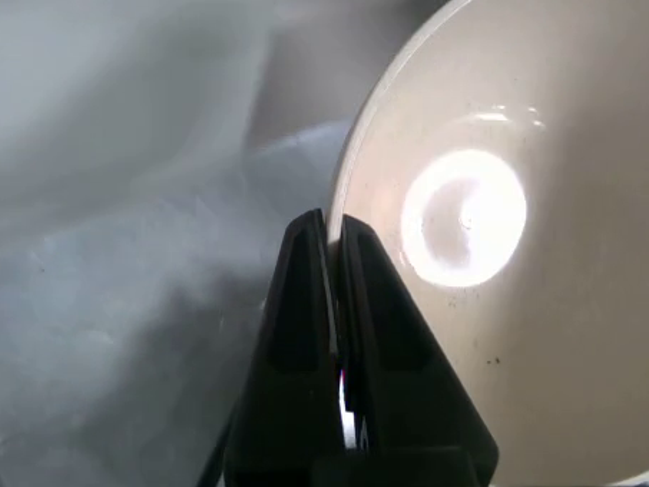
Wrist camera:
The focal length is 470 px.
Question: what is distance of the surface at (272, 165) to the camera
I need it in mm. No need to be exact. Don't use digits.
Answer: Six hundred seventy-seven millimetres

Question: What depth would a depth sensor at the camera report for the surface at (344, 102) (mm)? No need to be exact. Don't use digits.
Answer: Five hundred ninety-seven millimetres

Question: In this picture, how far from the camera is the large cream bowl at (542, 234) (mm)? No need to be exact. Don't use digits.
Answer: One hundred seventy-seven millimetres

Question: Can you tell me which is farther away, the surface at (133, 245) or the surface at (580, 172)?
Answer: The surface at (133, 245)

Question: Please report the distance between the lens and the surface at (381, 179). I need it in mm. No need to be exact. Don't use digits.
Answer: One hundred forty-eight millimetres

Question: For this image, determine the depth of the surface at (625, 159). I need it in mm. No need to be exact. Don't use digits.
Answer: One hundred sixty-five millimetres

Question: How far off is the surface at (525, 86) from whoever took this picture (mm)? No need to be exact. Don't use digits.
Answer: One hundred fifty-five millimetres

